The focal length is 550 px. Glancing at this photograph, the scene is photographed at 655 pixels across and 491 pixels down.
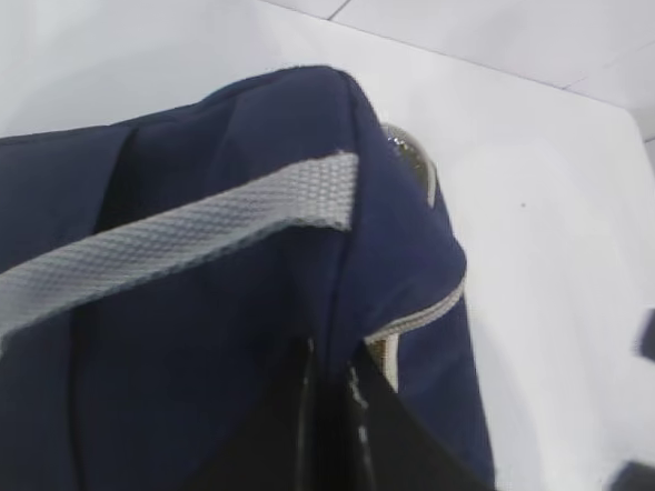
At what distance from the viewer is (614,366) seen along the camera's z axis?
0.65 m

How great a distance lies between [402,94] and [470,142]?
0.334 ft

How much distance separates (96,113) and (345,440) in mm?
331

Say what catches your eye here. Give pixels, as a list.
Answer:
- grey strap handle (150, 246)

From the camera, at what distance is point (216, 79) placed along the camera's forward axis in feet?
1.37

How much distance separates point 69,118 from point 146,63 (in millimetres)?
73

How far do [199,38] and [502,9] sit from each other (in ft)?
0.98

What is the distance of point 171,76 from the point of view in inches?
15.60

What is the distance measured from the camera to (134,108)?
37.3 centimetres

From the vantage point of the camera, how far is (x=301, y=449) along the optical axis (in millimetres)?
76

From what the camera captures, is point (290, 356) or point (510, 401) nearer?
point (290, 356)

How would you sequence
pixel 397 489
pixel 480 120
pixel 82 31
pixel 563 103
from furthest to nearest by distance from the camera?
pixel 563 103 > pixel 480 120 > pixel 82 31 > pixel 397 489

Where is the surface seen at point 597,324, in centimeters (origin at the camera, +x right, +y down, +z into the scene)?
(31.4, 9.2, 64.9)

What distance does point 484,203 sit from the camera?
58.2cm

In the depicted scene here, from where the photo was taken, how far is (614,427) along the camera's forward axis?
615mm

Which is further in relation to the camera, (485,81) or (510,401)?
(485,81)

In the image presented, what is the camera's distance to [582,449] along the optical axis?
0.57 m

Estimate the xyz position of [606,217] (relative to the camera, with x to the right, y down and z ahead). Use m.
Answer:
(0.366, -0.038, 0.730)
